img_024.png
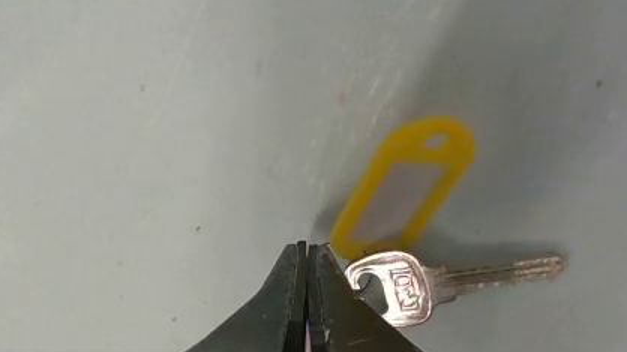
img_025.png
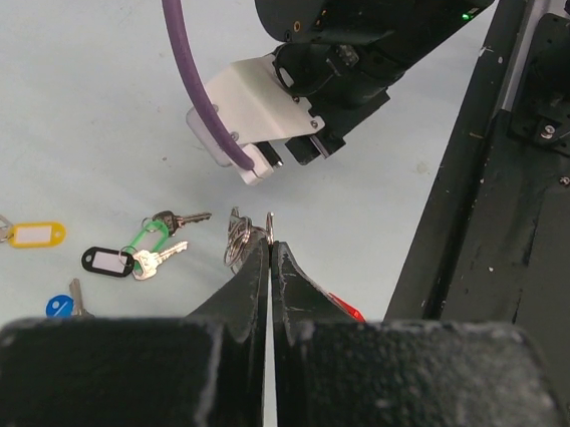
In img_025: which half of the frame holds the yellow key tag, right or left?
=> left
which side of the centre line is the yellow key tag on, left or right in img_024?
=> right
